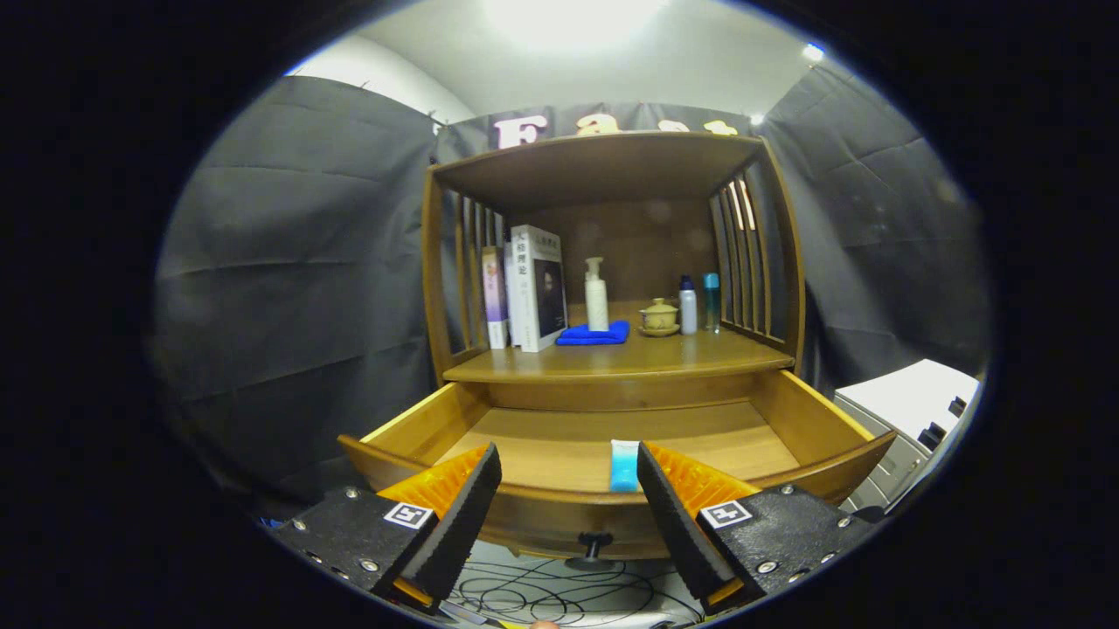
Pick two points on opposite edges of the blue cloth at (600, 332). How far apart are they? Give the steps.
True span ≈ 13.9 cm
Opposite edges: (560, 334), (628, 331)
Span in the image = √((628 − 560)² + (334 − 331)²) = 68 px
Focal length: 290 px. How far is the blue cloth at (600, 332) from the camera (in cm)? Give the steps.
Depth = focal length × true span ÷ span in the image = 290 × 13.9 ÷ 68 = 59.3 cm
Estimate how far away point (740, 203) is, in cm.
42.7
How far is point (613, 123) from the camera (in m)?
1.084
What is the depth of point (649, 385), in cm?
45.6
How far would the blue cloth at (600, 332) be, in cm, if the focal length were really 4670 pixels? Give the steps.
Depth = focal length × true span ÷ span in the image = 4670 × 13.9 ÷ 68 = 954.6 cm
